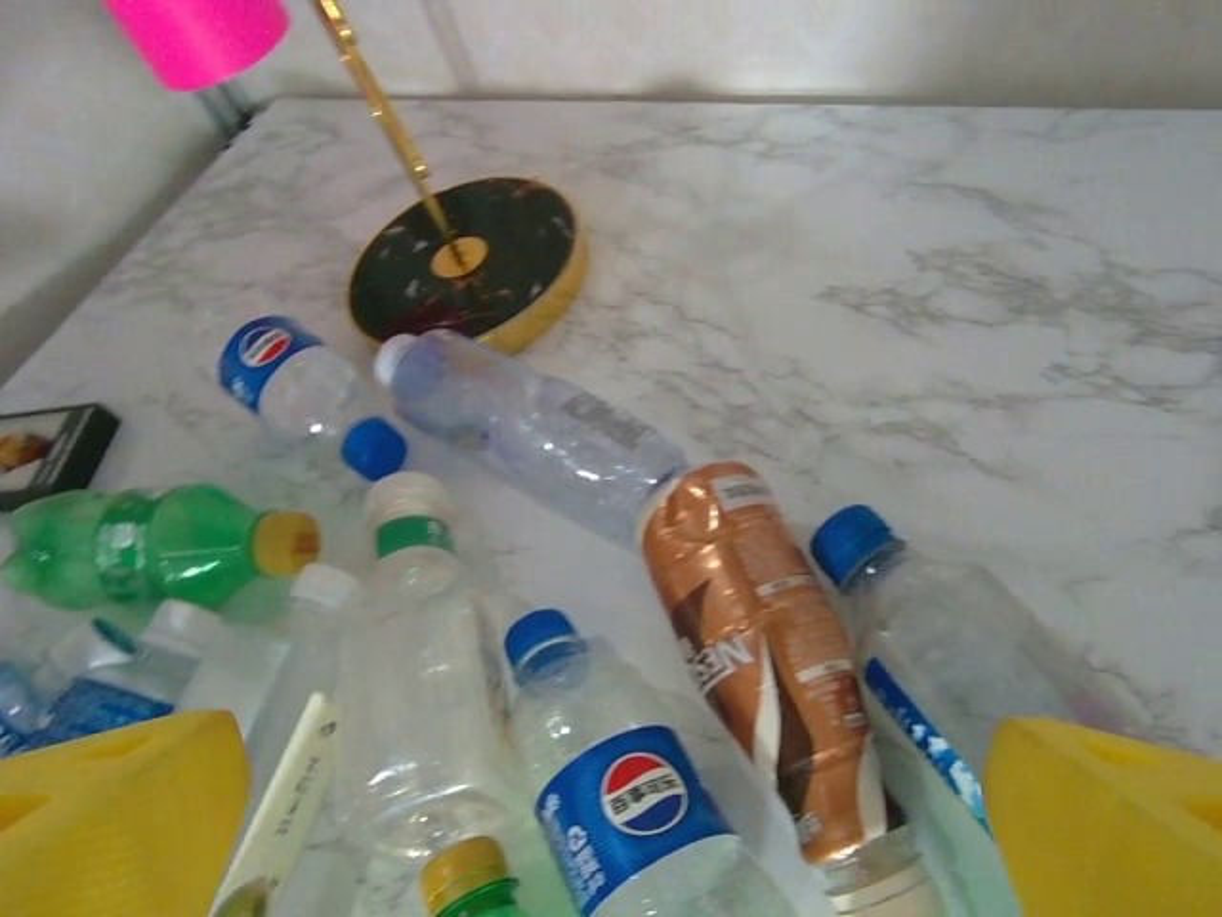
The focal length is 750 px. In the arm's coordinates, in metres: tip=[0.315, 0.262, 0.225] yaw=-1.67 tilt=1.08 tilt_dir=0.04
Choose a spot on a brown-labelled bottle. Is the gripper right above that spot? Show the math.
Brown-labelled bottle: at (764, 640)
Going straight down, the gripper lands at: (753, 906)
Error right in the image ≈ 0.014 m
Error up in the image ≈ 0.075 m
Image right, in the arm's axes = (cos(yaw), sin(yaw)) = (cos(-1.67), sin(-1.67)) = (-0.099, -0.995)
Image up, in the arm's axes = (-sin(yaw), cos(yaw)) = (0.995, -0.099)
Move = error right × image right + error up × image up = 0.014 × (-0.099, -0.995) + 0.075 × (0.995, -0.099) = (0.073, -0.021) m
New position = tip + move = (0.315, 0.262) + (0.073, -0.021) = (0.388, 0.241) m
Length of the move = √(0.073² + (-0.021)²) = 0.076 m
Lined up (within 0.02 m)? 0.076 ≥ 0.02, so no
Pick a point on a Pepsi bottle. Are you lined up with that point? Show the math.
Pepsi bottle: at (642, 805)
Going straight down, the gripper lands at: (753, 906)
Error right in the image ≈ -0.030 m
Error up in the image ≈ 0.026 m
Image right, in the arm's axes = (cos(yaw), sin(yaw)) = (cos(-1.67), sin(-1.67)) = (-0.099, -0.995)
Image up, in the arm's axes = (-sin(yaw), cos(yaw)) = (0.995, -0.099)
Move = error right × image right + error up × image up = -0.030 × (-0.099, -0.995) + 0.026 × (0.995, -0.099) = (0.029, 0.027) m
New position = tip + move = (0.315, 0.262) + (0.029, 0.027) = (0.344, 0.289) m
Length of the move = √(0.029² + 0.027²) = 0.040 m
Lined up (within 0.02 m)? 0.040 ≥ 0.02, so no
